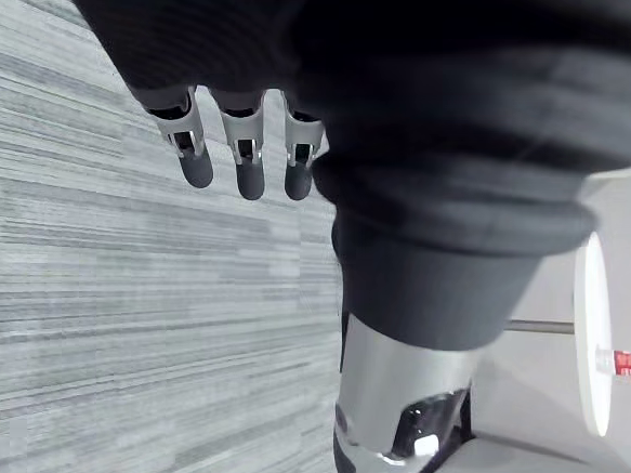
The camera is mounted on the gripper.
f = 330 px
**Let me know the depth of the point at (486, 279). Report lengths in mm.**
roughly 66 mm

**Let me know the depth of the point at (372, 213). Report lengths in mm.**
roughly 65 mm

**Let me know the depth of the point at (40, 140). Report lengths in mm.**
roughly 504 mm

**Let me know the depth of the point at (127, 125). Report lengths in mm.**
roughly 594 mm

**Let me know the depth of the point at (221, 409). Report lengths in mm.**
roughly 711 mm

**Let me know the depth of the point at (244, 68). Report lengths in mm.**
roughly 75 mm

